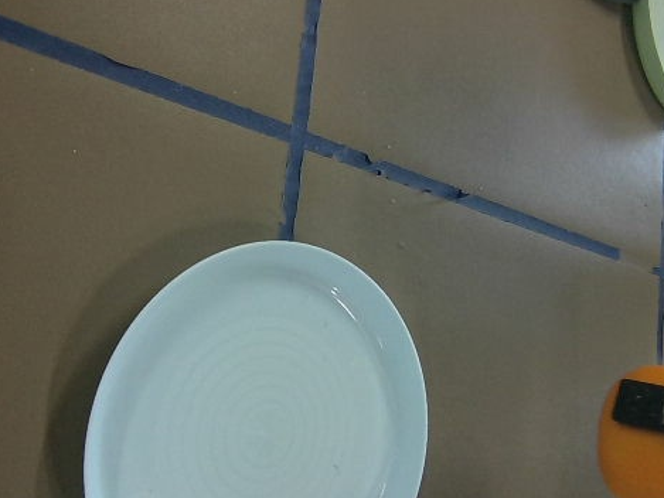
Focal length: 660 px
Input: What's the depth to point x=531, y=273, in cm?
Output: 46.8 cm
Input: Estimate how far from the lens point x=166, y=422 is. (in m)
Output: 0.291 m
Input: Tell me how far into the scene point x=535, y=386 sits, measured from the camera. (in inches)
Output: 18.2 in
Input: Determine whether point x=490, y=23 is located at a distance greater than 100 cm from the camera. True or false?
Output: false
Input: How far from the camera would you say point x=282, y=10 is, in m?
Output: 0.352 m
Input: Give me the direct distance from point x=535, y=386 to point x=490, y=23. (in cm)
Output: 25.6 cm
